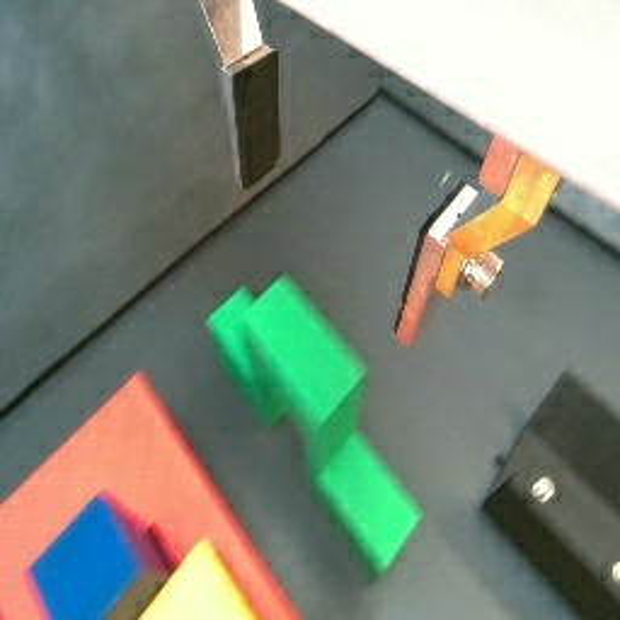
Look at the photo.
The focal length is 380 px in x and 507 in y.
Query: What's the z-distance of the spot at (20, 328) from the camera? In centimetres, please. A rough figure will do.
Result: 28 centimetres.
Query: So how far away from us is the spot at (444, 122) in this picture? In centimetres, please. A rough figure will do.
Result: 41 centimetres.
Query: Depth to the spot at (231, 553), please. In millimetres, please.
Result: 188 millimetres.
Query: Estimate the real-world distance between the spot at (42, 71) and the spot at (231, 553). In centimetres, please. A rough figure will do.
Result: 28 centimetres.
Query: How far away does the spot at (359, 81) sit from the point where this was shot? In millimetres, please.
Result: 427 millimetres.
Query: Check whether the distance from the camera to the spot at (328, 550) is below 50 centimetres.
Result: Yes.
